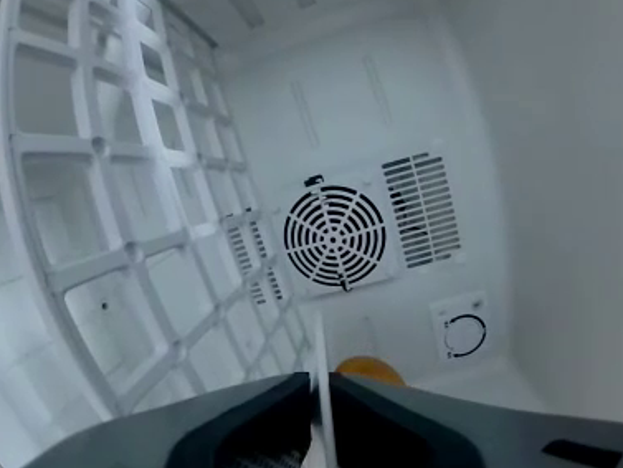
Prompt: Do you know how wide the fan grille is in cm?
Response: 7.7 centimeters

